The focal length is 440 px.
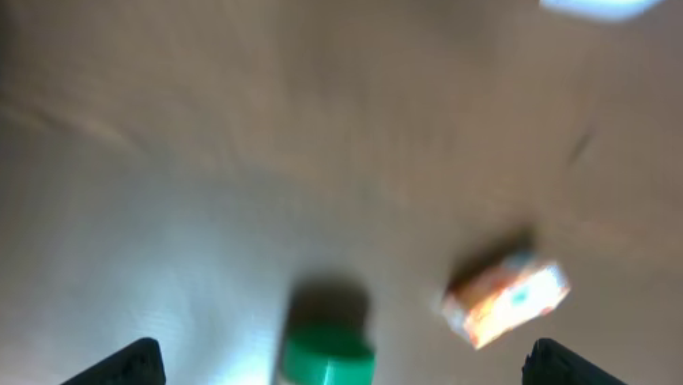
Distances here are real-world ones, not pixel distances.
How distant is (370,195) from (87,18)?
0.794ft

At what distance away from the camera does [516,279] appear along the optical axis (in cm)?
33.5

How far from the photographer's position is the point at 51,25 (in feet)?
1.02

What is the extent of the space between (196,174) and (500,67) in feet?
0.84

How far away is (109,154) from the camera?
32.1 centimetres

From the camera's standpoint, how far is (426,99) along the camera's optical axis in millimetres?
357

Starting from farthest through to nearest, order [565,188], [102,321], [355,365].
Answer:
[565,188]
[102,321]
[355,365]

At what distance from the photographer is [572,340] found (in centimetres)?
39.0

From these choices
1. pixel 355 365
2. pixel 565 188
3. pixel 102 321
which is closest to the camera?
pixel 355 365

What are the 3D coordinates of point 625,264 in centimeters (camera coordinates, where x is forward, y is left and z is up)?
(39.5, -25.7, -6.5)

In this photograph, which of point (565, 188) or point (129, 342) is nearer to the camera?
point (129, 342)

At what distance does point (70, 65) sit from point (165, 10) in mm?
78

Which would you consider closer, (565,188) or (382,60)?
(382,60)

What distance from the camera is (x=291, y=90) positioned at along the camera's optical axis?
1.115 ft

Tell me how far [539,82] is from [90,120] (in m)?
0.35

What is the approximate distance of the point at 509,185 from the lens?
0.37 meters

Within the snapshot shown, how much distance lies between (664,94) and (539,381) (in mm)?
411

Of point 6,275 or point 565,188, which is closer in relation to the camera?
point 6,275

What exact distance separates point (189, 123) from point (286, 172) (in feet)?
0.26

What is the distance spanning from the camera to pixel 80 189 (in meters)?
0.32

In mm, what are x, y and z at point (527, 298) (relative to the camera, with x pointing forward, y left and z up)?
(325, -138, -79)

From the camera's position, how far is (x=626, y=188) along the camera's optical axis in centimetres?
39.0

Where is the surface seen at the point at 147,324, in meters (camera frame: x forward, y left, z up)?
(0.332, 0.147, -0.100)
